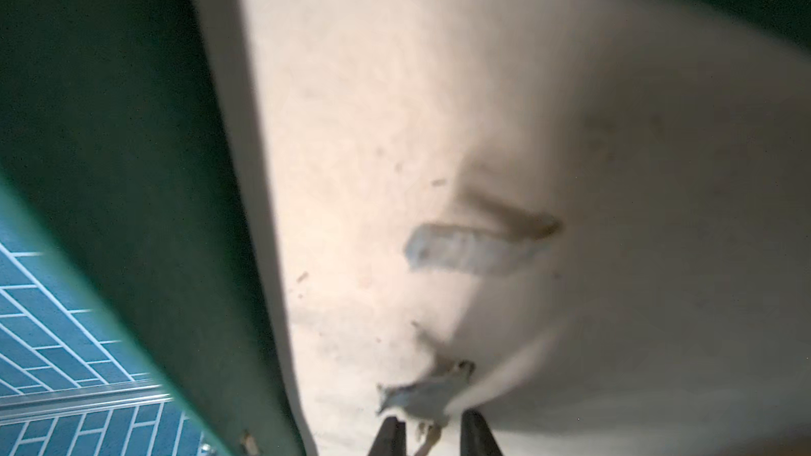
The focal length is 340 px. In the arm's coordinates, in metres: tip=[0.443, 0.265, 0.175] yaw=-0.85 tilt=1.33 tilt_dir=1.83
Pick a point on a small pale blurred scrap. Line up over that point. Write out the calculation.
Small pale blurred scrap: at (428, 395)
Where the gripper would land: (427, 428)
Gap right in the picture ≈ 0.010 m
Gap up in the picture ≈ 0.013 m
Picture right, in the arm's axes = (cos(yaw), sin(yaw)) = (cos(-0.85), sin(-0.85)) = (0.660, -0.751)
Picture up, in the arm's axes = (-sin(yaw), cos(yaw)) = (0.751, 0.660)
Move = gap right · picture right + gap up · picture up = 0.010 · (0.660, -0.751) + 0.013 · (0.751, 0.660) = (0.016, 0.001) m
Goal = tip + move = (0.443, 0.265) + (0.016, 0.001) = (0.459, 0.266) m
Length of the move = √(0.016² + 0.001²) = 0.016 m
Lined up before the move (within 0.02 m)? 0.016 < 0.02, so yes
